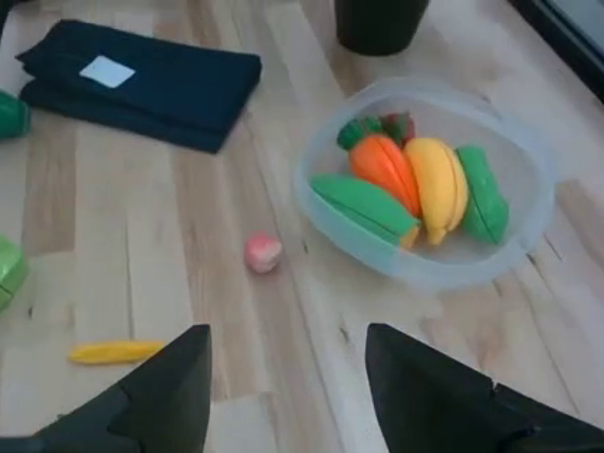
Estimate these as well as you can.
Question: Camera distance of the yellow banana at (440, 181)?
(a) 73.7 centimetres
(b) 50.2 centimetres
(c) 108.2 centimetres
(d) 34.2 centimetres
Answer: d

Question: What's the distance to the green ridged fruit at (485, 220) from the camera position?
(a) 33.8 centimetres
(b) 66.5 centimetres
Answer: a

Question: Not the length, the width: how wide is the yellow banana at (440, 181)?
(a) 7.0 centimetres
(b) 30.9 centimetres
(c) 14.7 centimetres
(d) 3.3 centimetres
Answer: d

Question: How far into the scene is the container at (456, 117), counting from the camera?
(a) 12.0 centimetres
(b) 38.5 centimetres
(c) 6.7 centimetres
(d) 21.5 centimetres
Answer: b

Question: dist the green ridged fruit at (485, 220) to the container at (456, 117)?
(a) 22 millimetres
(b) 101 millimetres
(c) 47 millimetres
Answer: b

